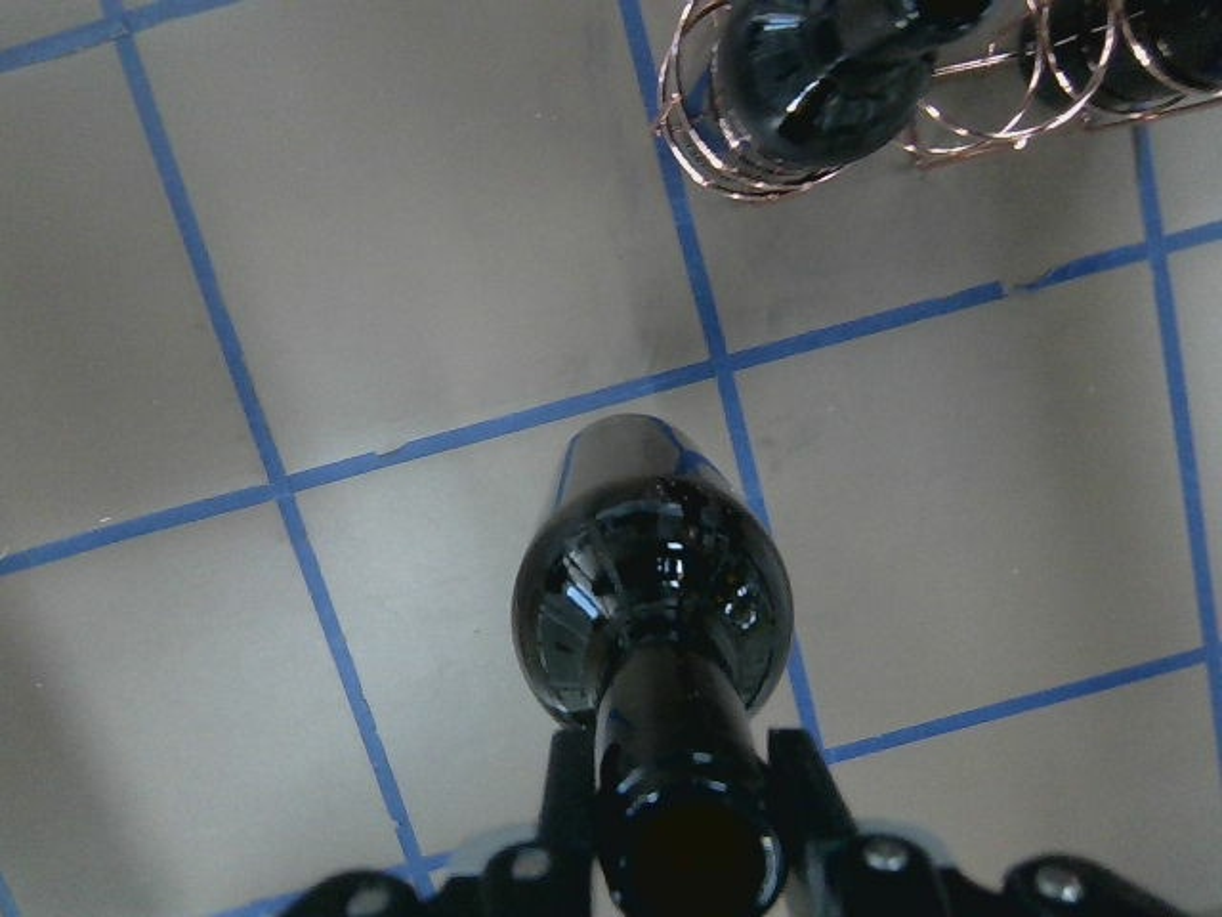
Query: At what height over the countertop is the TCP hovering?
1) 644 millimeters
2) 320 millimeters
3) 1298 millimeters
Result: 2)
